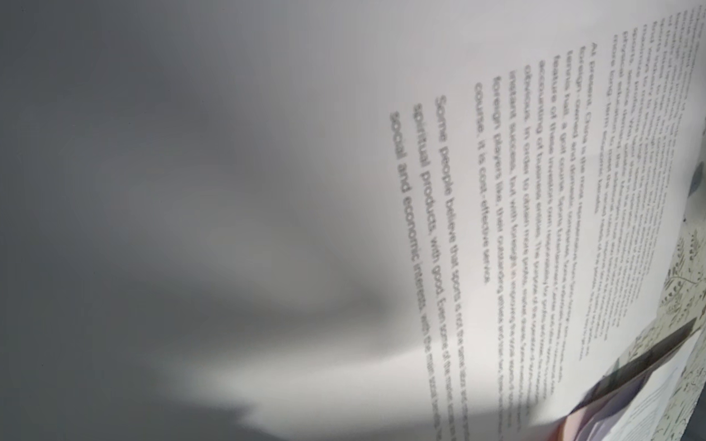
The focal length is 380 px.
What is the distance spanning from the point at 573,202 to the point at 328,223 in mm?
98

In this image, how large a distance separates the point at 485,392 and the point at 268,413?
0.09 metres

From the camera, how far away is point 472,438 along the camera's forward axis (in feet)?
0.44

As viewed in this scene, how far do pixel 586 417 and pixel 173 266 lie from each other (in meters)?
0.24

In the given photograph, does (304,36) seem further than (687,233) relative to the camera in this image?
No

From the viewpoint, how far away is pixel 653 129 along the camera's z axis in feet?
0.48

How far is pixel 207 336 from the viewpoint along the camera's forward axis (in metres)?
0.07

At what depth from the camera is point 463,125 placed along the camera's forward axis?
0.09 m

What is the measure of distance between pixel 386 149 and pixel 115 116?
0.05m

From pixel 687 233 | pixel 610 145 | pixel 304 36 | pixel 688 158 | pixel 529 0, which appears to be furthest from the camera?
pixel 687 233

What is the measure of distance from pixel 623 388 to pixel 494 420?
6.08 inches

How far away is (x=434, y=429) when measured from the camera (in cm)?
11.9

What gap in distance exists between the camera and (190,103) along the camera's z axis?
0.06 metres

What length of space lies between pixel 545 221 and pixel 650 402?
0.28m

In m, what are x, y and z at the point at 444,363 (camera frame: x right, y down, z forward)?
(0.029, 0.042, 0.113)

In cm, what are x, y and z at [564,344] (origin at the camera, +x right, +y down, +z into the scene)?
(9.8, 5.4, 15.9)

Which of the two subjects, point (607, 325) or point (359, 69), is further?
point (607, 325)

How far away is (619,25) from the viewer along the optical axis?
113 millimetres

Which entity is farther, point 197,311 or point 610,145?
point 610,145

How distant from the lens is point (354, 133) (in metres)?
0.08

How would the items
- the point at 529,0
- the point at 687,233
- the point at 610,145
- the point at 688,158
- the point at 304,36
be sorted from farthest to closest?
the point at 687,233 → the point at 688,158 → the point at 610,145 → the point at 529,0 → the point at 304,36

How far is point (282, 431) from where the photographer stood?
0.09 meters

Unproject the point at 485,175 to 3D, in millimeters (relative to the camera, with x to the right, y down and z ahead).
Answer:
(36, -11, 99)
